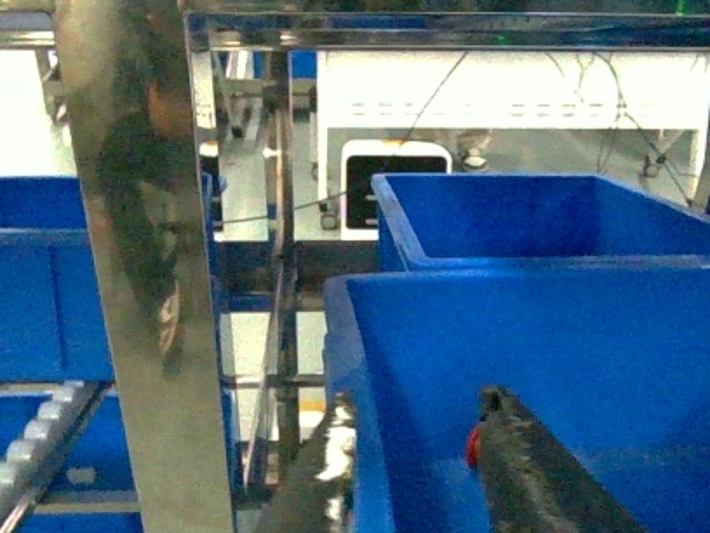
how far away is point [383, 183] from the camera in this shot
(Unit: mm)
Approximately 966 millimetres.
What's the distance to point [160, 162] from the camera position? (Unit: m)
0.202 metres or so.
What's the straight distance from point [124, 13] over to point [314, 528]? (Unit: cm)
That's roughly 15.4 centimetres.
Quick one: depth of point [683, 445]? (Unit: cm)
Close to 60.8 centimetres.
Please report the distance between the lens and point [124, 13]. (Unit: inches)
Looks like 7.2 inches.
